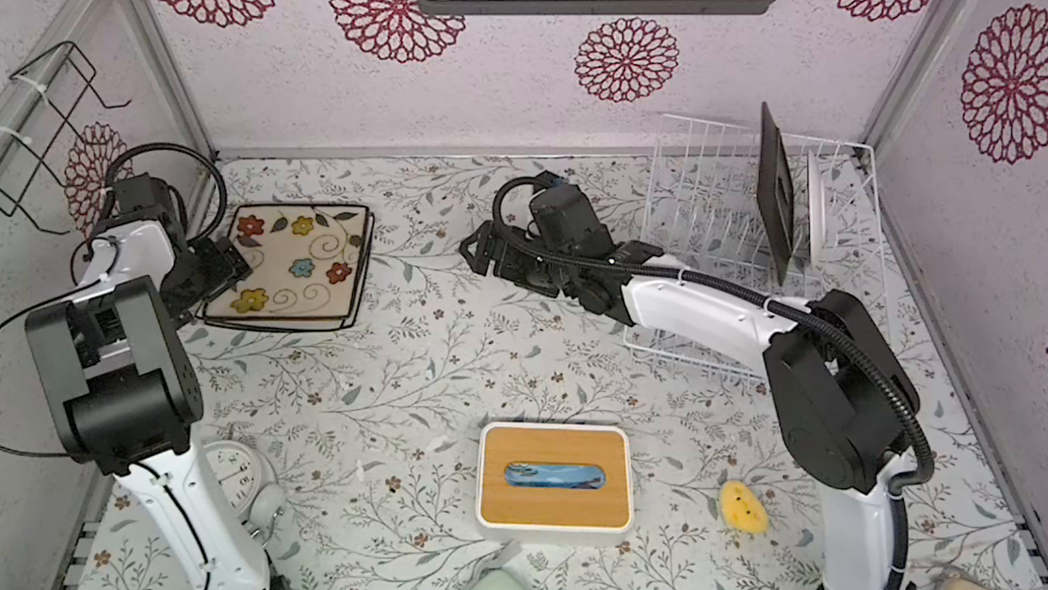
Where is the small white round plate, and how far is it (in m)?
(817, 203), 0.989 m
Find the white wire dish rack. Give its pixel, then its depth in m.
(794, 220), 1.072 m
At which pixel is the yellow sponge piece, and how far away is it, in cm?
(740, 507), 83.3 cm
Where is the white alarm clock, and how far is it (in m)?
(246, 478), 0.837 m
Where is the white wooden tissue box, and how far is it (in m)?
(532, 478), 0.854 m
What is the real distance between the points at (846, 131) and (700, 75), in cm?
30.9
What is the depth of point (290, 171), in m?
1.211
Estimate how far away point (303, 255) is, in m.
1.058
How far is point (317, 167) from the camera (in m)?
1.210
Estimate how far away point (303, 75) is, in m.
1.145
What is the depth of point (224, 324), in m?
0.987
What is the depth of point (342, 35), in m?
1.093
